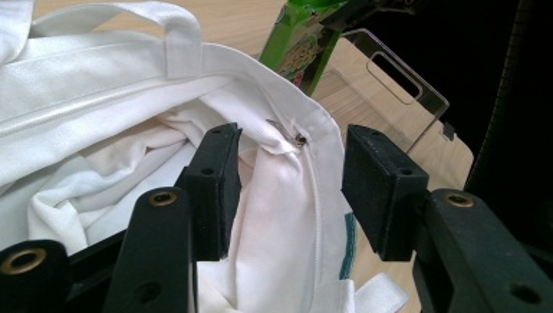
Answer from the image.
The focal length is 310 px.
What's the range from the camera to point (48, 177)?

19.6 cm

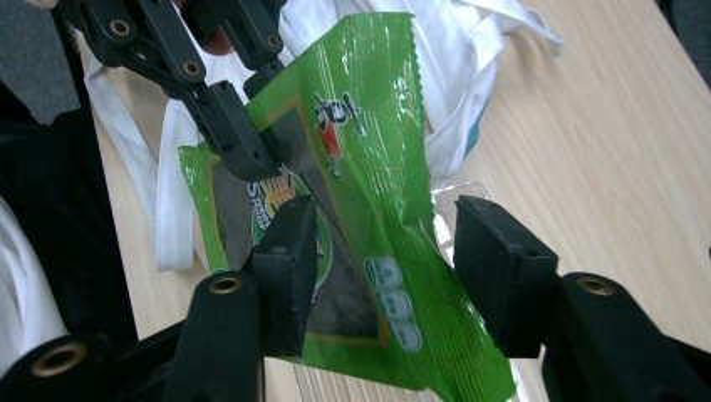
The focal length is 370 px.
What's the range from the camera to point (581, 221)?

33.5 cm

